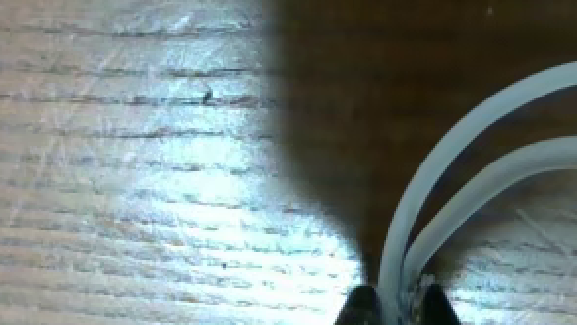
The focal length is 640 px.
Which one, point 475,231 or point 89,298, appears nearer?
point 475,231

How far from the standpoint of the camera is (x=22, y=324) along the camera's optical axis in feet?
0.395

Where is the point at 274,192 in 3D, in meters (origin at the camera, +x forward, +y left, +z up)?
(0.098, 0.002, -0.004)

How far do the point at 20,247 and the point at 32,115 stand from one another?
2.5cm

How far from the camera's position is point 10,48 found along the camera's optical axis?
9.5 centimetres

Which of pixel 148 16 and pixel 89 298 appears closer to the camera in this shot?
pixel 148 16

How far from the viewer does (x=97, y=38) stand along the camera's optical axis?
0.092 m

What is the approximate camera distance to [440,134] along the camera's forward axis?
8.8cm

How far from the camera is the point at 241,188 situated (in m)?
0.098

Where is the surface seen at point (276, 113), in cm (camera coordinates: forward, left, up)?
(9.2, 0.1, 0.7)

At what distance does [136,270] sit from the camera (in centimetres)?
11.0

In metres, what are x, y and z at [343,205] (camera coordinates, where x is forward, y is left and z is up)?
(0.096, -0.009, -0.006)

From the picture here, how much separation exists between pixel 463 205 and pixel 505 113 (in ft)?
0.051

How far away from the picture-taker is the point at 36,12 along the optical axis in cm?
9.2

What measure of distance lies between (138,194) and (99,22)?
27mm

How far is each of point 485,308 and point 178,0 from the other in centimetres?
6.5

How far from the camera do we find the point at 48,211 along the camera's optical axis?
108 millimetres

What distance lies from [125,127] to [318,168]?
0.029 metres

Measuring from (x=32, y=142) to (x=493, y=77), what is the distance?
0.225 feet

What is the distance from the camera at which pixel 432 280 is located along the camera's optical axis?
9.7 cm

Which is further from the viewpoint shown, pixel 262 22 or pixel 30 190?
pixel 30 190
